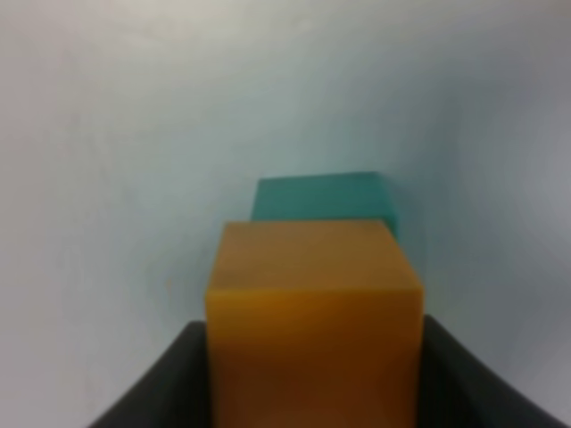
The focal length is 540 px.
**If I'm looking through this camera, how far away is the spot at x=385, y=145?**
17.6 centimetres

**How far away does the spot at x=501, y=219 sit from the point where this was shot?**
18.6 centimetres

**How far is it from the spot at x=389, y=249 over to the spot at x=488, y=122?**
7.6 centimetres

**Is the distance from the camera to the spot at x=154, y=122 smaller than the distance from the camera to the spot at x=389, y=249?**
Nope

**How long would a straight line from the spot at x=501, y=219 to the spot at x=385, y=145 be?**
4.9 centimetres

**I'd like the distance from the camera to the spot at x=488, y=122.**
17.4 centimetres

